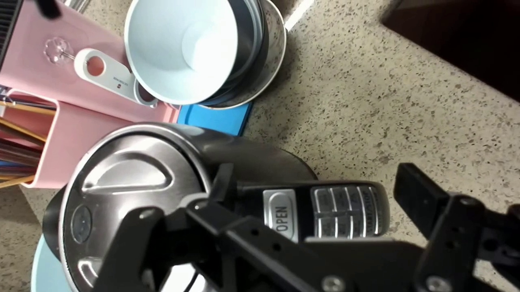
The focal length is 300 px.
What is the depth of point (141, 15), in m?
0.359
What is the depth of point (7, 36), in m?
0.261
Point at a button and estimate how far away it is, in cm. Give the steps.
Location: (338, 191)
Endpoints: (338, 187), (343, 210)
Span in the image = sqrt((343 - 338)^2 + (210 - 187)^2) = 24 px
Physical span: about 1.3 cm
Distance from the camera = focal length * physical span / span in the image = 300 * 1.3 / 24 = 16.2 cm
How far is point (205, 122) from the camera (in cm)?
44.3
